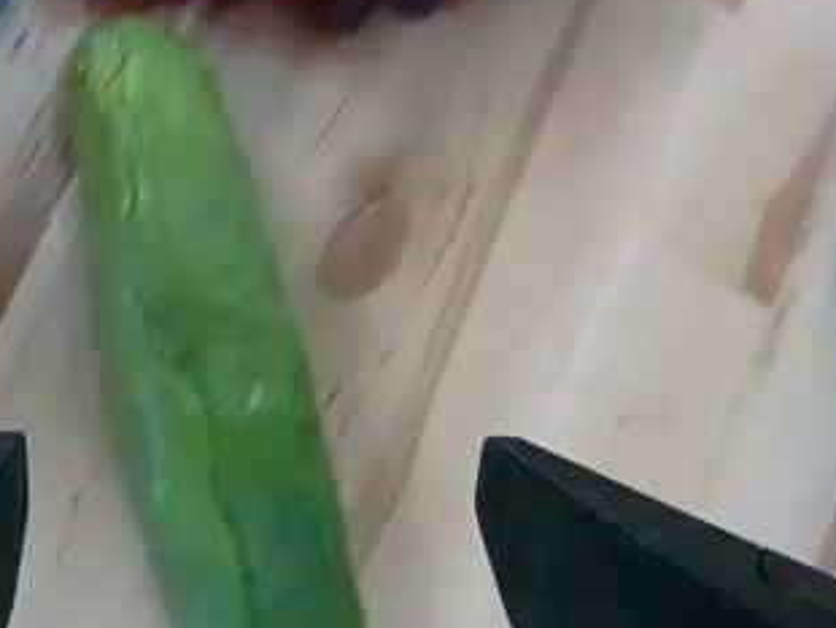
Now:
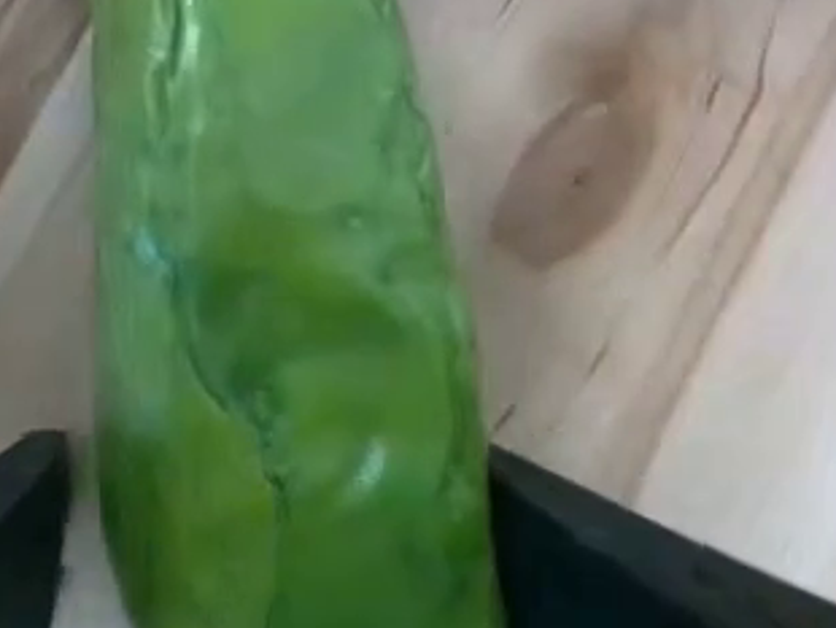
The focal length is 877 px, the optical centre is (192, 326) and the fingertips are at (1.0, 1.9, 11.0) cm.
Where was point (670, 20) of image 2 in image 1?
[413, 152]
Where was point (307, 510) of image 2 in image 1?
[224, 423]
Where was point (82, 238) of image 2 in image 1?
[78, 297]
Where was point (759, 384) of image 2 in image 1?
[487, 366]
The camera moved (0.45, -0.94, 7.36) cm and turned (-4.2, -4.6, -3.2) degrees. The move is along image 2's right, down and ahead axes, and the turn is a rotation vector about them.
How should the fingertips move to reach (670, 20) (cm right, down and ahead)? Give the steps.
In image 1: (413, 152)
Lens distortion: small
Corrected for the turn = (413, 152) rotated by (4.2, 4.6, 3.2) degrees = (506, 94)
Disparity in x = 506 - 670 = -164 px
Pixels from centre = 506 - 192 = 314 px
Depth = (focal length * move right - pixels from centre * move ahead) / disparity = (877 * 0.45 - 314 * 7.36) / (-164) = (394.65 - 2311.04) / (-164) = -1916.39 / (-164) = 11.7 cm
Right of the camera = (x - centre x) * depth / focal length = (670 - 192) * 11.7 / 877 = 6.4 cm
Down from the camera = (y - centre y) * depth / focal length = (20 - 326) * 11.7 / 877 = -4.1 cm
Offset = (right, down, depth) - fingertips = (6.4, -4.1, 11.7) - (1.0, 1.9, 11.0) = (5.4, -6.0, 0.7) cm
Between the fingers? no
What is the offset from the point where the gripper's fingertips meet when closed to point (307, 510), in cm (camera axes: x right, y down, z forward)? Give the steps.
In image 1: (224, 423)
Lens distortion: small
Corrected for the turn = (224, 423) rotated by (4.2, 4.6, 3.2) degrees = (291, 362)
Disparity in y = 362 - 510 = -148 px
Pixels from centre = 362 - 326 = 36 px
Depth = (focal length * move down - pixels from centre * move ahead) / disparity = (877 * (-0.94) - 36 * 7.36) / (-148) = (-824.38 - 264.96) / (-148) = -1089.34 / (-148) = 7.4 cm
Right of the camera = (x - centre x) * depth / focal length = (307 - 192) * 7.4 / 877 = 1.0 cm
Down from the camera = (y - centre y) * depth / focal length = (510 - 326) * 7.4 / 877 = 1.6 cm
Offset = (right, down, depth) - fingertips = (1.0, 1.6, 7.4) - (1.0, 1.9, 11.0) = (0.0, -0.3, -3.6) cm
Between the fingers? maybe
